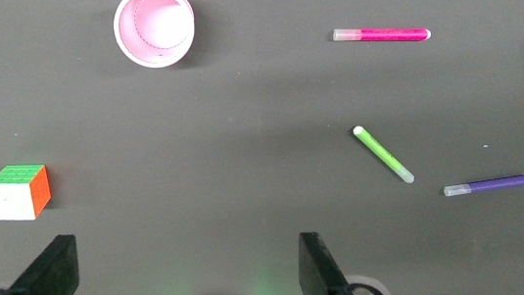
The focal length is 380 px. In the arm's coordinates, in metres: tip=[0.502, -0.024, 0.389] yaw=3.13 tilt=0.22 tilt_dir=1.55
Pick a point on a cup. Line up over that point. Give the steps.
Cup: pixel (153, 23)
Spot straight below the gripper: (206, 75)
Gap right in the image ≈ -0.070 m
Gap up in the image ≈ 0.074 m
Image right, in the arm's axes = (cos(yaw), sin(yaw)) = (cos(3.13), sin(3.13)) = (-1.000, 0.012)
Image up, in the arm's axes = (-sin(yaw), cos(yaw)) = (-0.012, -1.000)
Move = gap right × image right + gap up × image up = -0.070 × (-1.000, 0.012) + 0.074 × (-0.012, -1.000) = (0.069, -0.075) m
Target = tip + move = (0.502, -0.024) + (0.069, -0.075) = (0.571, -0.099) m
Distance to move = √(0.069² + (-0.075)²) = 0.102 m
Lined up to begin with (within 0.02 m)? 0.102 ≥ 0.02, so no
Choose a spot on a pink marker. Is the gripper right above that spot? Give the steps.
Pink marker: pixel (340, 34)
Spot straight below the gripper: (206, 75)
Gap right in the image ≈ 0.186 m
Gap up in the image ≈ 0.054 m
Image right, in the arm's axes = (cos(yaw), sin(yaw)) = (cos(3.13), sin(3.13)) = (-1.000, 0.012)
Image up, in the arm's axes = (-sin(yaw), cos(yaw)) = (-0.012, -1.000)
Move = gap right × image right + gap up × image up = 0.186 × (-1.000, 0.012) + 0.054 × (-0.012, -1.000) = (-0.187, -0.052) m
Target = tip + move = (0.502, -0.024) + (-0.187, -0.052) = (0.315, -0.076) m
Distance to move = √((-0.187)² + (-0.052)²) = 0.194 m
Lined up (within 0.02 m)? 0.194 ≥ 0.02, so no
